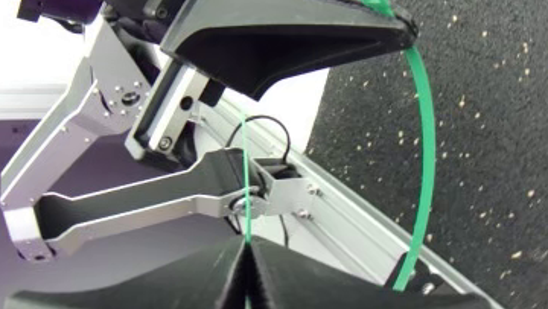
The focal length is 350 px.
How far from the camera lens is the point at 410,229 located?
37.0cm

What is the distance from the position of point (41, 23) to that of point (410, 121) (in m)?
0.67

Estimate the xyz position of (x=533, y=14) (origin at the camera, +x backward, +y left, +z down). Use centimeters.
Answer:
(-23.9, -24.9, -13.0)

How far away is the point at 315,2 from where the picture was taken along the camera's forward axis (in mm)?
94

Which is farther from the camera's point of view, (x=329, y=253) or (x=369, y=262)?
(x=329, y=253)

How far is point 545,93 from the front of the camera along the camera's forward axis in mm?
241

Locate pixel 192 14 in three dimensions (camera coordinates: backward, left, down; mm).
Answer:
(-118, 30, -52)

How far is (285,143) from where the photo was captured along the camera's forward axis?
55.3 cm

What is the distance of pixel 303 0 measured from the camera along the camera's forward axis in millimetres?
97

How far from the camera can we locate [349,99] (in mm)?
445

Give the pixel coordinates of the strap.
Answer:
[423,137]

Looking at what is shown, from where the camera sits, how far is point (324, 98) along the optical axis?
48.3 centimetres

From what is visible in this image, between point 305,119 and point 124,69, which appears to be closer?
point 124,69

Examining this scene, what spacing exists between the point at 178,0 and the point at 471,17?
0.30 m

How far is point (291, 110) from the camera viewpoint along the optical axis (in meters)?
0.56

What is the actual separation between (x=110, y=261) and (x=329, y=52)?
1593 mm

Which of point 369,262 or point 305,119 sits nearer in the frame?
point 369,262

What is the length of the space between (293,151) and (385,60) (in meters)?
0.20
